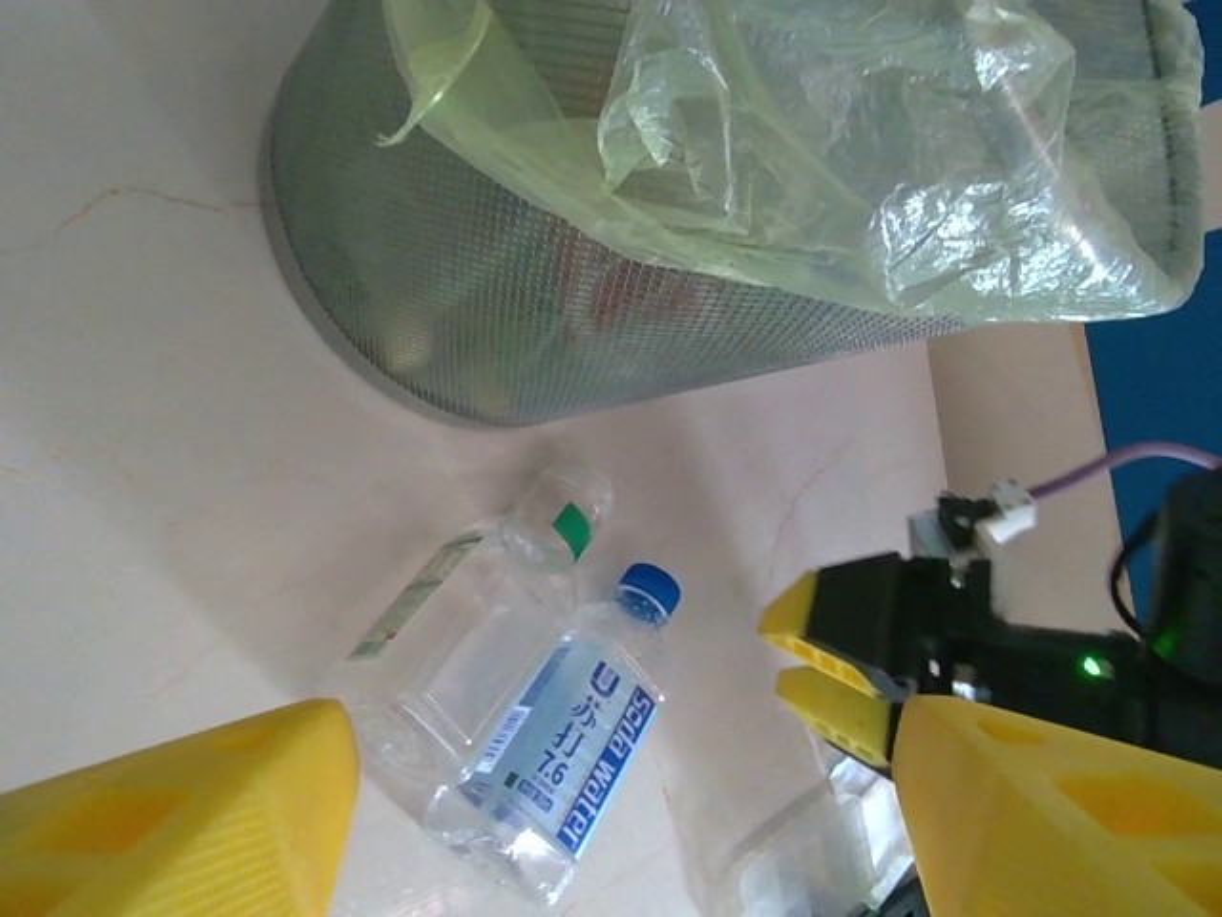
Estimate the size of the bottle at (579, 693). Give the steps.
Real size ≈ 16.1 cm
Edges: (487, 867), (648, 564)
Size in the image = √((648 − 487)² + (867 − 564)²) = 343 px
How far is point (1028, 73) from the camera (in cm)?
12.1
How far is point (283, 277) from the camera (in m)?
0.322
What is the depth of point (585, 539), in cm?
36.1
